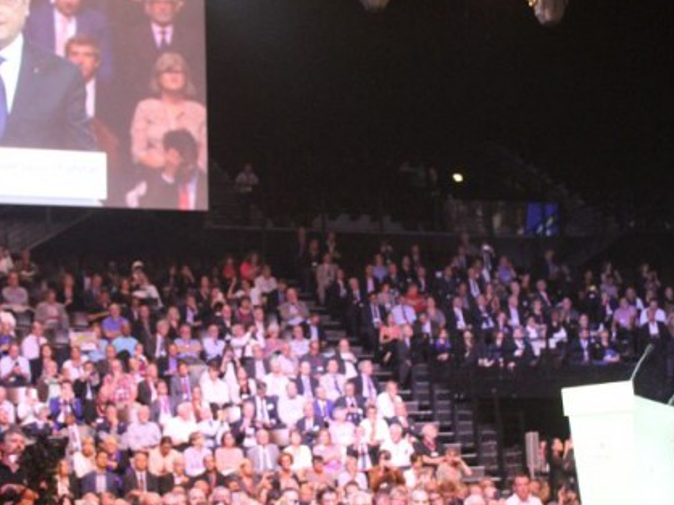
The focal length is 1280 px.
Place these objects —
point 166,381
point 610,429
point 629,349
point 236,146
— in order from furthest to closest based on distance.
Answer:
point 236,146 > point 629,349 > point 166,381 > point 610,429

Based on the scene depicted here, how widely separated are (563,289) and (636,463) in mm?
13723

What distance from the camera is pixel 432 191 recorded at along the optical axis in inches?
781

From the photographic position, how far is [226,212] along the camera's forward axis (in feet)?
59.6

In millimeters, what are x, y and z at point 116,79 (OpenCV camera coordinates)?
(-2435, -1909, 14073)

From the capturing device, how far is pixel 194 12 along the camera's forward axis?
1437 cm

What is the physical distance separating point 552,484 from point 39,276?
6.54 m

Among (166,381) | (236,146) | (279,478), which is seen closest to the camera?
(279,478)

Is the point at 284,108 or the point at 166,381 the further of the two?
the point at 284,108

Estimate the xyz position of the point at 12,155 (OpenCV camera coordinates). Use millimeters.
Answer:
(-3387, -1008, 13242)

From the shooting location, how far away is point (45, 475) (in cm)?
839

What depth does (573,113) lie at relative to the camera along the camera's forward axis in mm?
20541

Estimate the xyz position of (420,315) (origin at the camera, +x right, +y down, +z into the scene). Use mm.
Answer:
(1025, 776, 15795)

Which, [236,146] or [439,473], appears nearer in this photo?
[439,473]

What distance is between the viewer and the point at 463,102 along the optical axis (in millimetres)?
20584

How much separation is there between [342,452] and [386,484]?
2.87 ft

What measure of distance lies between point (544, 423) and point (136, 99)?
6.58 m

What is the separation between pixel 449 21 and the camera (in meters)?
20.6

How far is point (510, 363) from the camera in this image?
1537cm

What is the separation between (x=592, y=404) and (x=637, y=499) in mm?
332

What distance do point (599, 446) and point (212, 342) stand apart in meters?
9.74

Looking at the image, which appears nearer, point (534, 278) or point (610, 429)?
point (610, 429)

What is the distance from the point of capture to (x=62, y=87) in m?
13.7
